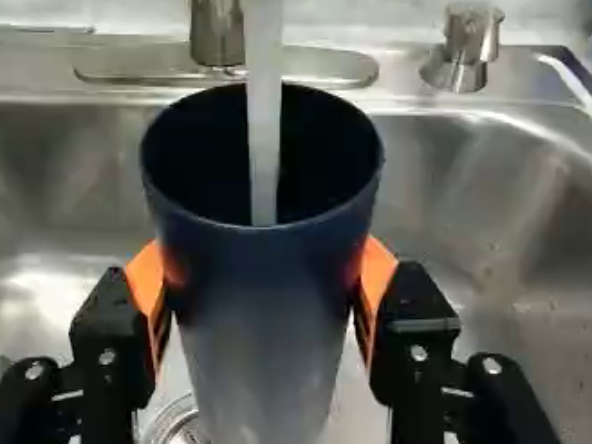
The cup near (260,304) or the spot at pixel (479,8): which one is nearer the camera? The cup near (260,304), it seems.
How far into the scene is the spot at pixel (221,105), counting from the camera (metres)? I'd estimate 0.164 metres.
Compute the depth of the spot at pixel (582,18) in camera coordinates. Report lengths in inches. 16.0 inches, roughly.
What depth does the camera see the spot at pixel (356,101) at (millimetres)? Around 340 millimetres.
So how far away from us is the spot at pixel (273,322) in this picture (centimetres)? I'd estimate 13.8 centimetres.
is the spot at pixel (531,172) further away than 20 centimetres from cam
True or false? True.
